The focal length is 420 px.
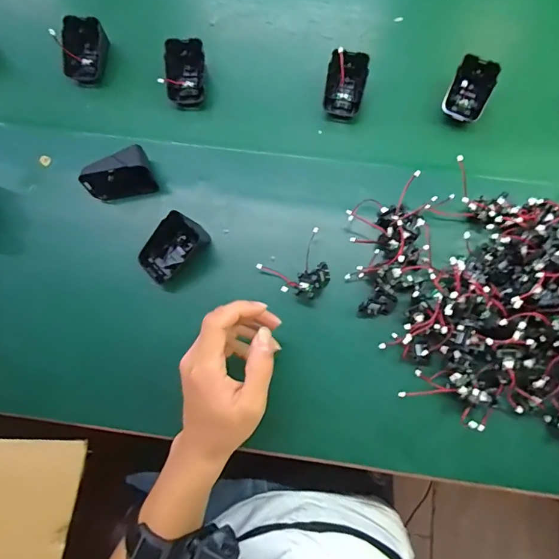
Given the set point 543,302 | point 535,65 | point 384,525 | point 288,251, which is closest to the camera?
point 543,302

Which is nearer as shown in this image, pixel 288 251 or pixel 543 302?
pixel 543 302

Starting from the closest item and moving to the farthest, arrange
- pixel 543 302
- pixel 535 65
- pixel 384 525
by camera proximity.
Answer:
pixel 543 302 → pixel 384 525 → pixel 535 65

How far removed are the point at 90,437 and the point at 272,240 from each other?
0.260 meters

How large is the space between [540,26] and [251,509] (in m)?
0.846

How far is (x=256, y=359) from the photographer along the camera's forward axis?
1.134 ft

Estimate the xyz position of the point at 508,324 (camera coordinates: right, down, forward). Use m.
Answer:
(0.201, 0.038, 0.362)

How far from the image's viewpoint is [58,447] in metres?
0.471

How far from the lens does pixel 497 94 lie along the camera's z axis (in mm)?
740

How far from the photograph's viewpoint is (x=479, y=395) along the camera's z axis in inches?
14.71

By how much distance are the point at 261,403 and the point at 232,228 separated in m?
0.182

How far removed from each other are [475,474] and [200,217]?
0.365 metres

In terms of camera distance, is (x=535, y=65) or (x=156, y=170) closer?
(x=156, y=170)

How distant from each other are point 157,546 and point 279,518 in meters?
0.138

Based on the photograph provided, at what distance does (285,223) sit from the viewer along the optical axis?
44.1cm

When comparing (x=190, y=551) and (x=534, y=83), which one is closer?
(x=190, y=551)

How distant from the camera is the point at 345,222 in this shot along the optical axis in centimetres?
45.0

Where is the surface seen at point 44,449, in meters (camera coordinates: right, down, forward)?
(-0.235, 0.169, 0.467)

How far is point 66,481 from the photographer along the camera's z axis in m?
0.477

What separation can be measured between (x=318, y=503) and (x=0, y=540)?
315mm

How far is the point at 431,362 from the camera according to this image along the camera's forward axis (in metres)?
0.405

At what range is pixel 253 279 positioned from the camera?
0.449 metres

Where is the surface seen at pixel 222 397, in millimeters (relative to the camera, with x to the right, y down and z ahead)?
(-42, 88, 336)
